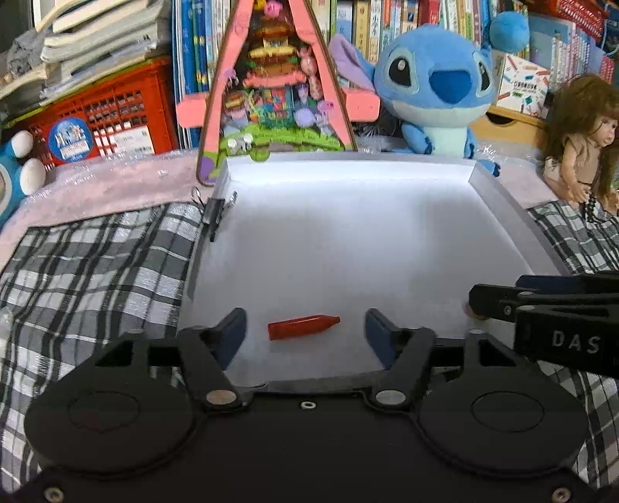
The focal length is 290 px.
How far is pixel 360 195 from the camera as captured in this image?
27.9 centimetres

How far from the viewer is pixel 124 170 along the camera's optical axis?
316 millimetres

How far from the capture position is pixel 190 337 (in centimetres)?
8.7

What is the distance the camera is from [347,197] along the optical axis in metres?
0.275

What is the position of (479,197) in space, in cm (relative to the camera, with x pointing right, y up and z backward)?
(20.0, 5.4, -29.2)

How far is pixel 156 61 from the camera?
26.0 centimetres

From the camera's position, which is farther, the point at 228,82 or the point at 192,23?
the point at 192,23

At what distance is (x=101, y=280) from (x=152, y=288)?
2.26 inches

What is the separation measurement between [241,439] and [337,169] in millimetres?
273

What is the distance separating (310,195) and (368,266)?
0.096 metres

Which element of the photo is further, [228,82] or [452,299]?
[228,82]

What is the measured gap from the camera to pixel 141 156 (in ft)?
1.118

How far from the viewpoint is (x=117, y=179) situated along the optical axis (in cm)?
30.4

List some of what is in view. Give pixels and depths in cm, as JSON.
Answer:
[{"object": "red crate", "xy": [101, 120], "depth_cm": 30.4}, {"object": "blue plush", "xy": [433, 85], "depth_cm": 23.8}, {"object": "pink triangular toy house", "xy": [275, 89], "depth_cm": 25.6}, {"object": "black binder clip", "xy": [215, 211], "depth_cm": 21.9}, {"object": "red crayon", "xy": [304, 327], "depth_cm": 17.2}, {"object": "shallow white tray", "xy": [348, 240], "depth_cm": 23.7}]

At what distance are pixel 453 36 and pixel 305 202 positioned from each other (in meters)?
0.246

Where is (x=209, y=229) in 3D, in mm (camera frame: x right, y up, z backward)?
(-76, 11, -214)

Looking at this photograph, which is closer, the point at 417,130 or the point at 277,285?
the point at 277,285

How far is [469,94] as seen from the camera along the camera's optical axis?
0.235 metres
